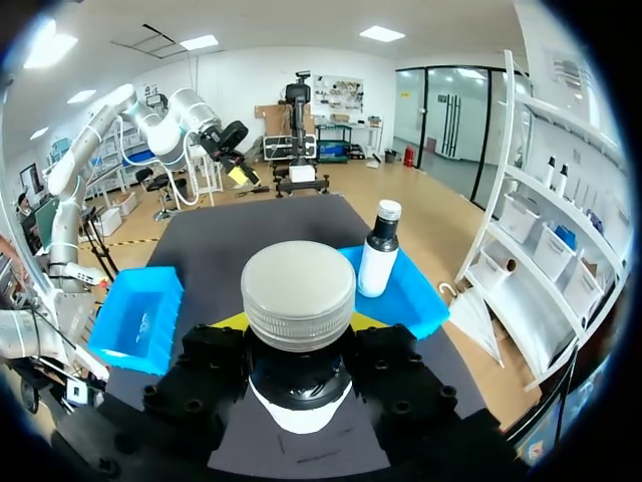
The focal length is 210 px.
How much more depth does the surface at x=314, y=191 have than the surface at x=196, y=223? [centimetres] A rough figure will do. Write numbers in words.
Two hundred twelve centimetres.

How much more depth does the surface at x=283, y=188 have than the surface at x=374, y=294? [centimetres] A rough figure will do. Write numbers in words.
Two hundred sixteen centimetres.

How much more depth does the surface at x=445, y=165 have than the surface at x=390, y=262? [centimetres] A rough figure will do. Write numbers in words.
Two hundred eighty-eight centimetres.

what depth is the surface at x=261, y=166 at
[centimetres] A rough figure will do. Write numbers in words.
Three hundred seventy-five centimetres.

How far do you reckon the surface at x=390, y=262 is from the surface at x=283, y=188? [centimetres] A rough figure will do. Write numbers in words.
Two hundred thirty-four centimetres.

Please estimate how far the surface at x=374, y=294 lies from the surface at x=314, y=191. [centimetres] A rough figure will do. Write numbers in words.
Two hundred forty-seven centimetres.

